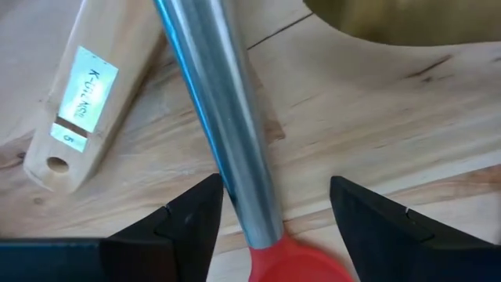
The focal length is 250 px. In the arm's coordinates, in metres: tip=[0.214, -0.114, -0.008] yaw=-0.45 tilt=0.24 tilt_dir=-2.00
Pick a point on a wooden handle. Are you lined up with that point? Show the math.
Wooden handle: pixel (86, 102)
Spot straight below the gripper: (275, 187)
Error right in the image ≈ -0.066 m
Error up in the image ≈ 0.042 m
Image right, in the arm's axes = (cos(yaw), sin(yaw)) = (cos(-0.45), sin(-0.45)) = (0.900, -0.435)
Image up, in the arm's axes = (-sin(yaw), cos(yaw)) = (0.435, 0.900)
Move = error right × image right + error up × image up = -0.066 × (0.900, -0.435) + 0.042 × (0.435, 0.900) = (-0.041, 0.067) m
New position = tip + move = (0.214, -0.114) + (-0.041, 0.067) = (0.173, -0.047) m
Distance to move = √((-0.041)² + 0.067²) = 0.079 m
Lined up (within 0.02 m)? 0.079 ≥ 0.02, so no
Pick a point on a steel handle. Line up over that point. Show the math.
Steel handle: pixel (234, 134)
Spot straight below the gripper: (275, 187)
Error right in the image ≈ -0.016 m
Error up in the image ≈ 0.035 m
Image right, in the arm's axes = (cos(yaw), sin(yaw)) = (cos(-0.45), sin(-0.45)) = (0.900, -0.435)
Image up, in the arm's axes = (-sin(yaw), cos(yaw)) = (0.435, 0.900)
Move = error right × image right + error up × image up = -0.016 × (0.900, -0.435) + 0.035 × (0.435, 0.900) = (0.001, 0.038) m
New position = tip + move = (0.214, -0.114) + (0.001, 0.038) = (0.215, -0.076) m
Distance to move = √(0.001² + 0.038²) = 0.038 m
Lined up before the move (within 0.02 m)? 0.038 ≥ 0.02, so no
